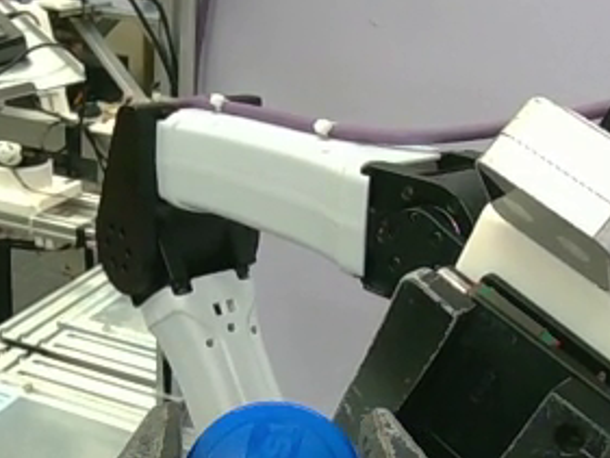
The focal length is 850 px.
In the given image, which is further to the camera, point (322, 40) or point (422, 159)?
point (322, 40)

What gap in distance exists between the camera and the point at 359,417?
0.252 metres

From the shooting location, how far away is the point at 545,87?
0.691 m

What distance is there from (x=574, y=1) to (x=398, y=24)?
137 millimetres

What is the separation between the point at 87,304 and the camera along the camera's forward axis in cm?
115.9

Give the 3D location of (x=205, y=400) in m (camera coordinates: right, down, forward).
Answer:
(-0.064, 0.109, 0.533)

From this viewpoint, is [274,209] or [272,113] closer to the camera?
[274,209]

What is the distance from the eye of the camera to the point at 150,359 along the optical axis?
40.64 inches

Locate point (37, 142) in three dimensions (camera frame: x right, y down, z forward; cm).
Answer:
(-26.0, -8.3, 83.7)

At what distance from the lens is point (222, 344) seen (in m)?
0.533

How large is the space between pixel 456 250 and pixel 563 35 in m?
0.401

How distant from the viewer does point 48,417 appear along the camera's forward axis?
0.897 metres

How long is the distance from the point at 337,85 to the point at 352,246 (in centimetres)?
39.1

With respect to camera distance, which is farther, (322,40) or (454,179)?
(322,40)

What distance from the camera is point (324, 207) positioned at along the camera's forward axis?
1.308 feet

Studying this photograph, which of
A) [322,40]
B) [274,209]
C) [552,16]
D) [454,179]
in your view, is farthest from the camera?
[322,40]

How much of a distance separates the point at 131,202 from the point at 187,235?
0.132 ft

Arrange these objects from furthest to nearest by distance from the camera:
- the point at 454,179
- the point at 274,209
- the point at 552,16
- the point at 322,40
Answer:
the point at 322,40
the point at 552,16
the point at 274,209
the point at 454,179

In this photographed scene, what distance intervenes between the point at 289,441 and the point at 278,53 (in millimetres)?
663

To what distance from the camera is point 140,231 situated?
51.9 centimetres

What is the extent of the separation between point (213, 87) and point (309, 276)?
0.642 feet

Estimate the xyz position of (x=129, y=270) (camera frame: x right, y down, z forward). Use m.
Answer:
(-0.111, 0.027, 0.534)

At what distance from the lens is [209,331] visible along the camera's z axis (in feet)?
1.741
